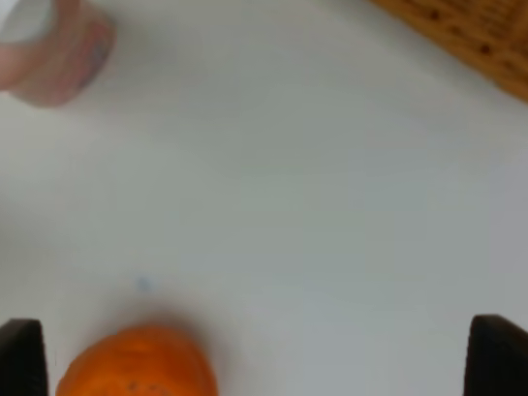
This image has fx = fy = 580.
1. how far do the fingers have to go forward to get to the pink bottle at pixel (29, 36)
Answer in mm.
Looks like 98mm.
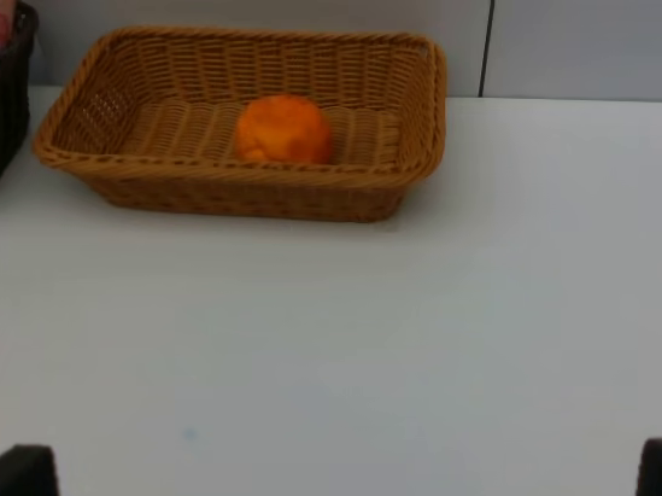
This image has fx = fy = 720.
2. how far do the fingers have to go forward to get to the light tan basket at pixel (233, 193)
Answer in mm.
Looks like 426mm.
